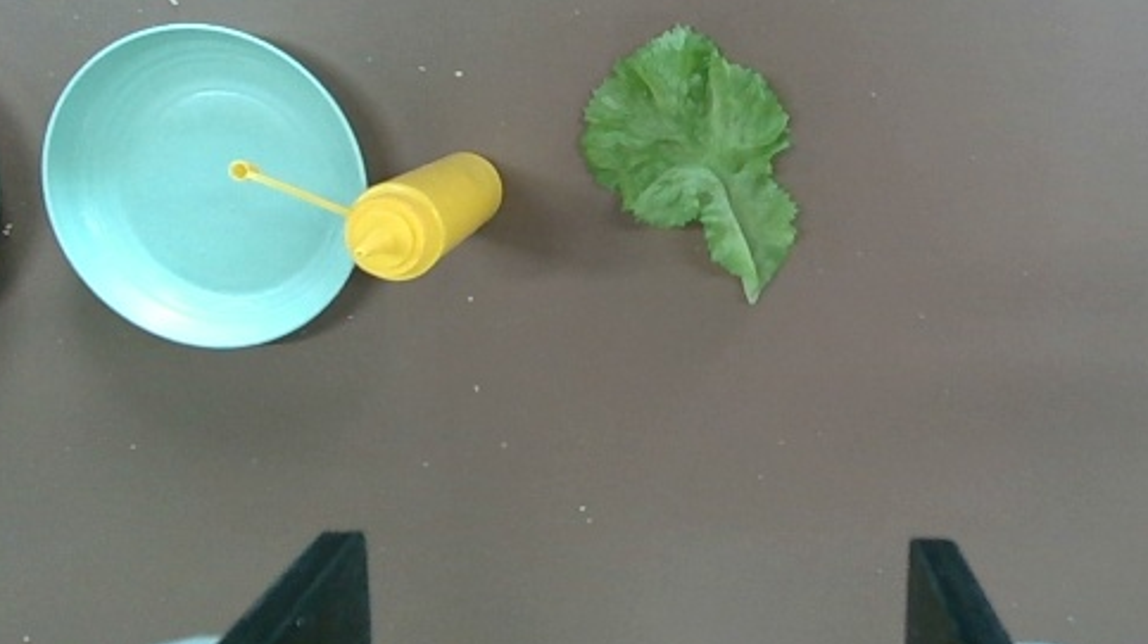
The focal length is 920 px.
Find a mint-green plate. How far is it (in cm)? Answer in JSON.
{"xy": [207, 257], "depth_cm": 58.0}
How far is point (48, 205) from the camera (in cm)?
55.1
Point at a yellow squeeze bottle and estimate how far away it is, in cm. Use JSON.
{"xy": [407, 219], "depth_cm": 42.7}
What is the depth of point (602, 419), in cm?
60.3
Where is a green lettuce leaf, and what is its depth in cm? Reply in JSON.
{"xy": [688, 127], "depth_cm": 55.8}
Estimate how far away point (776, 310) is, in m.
0.59
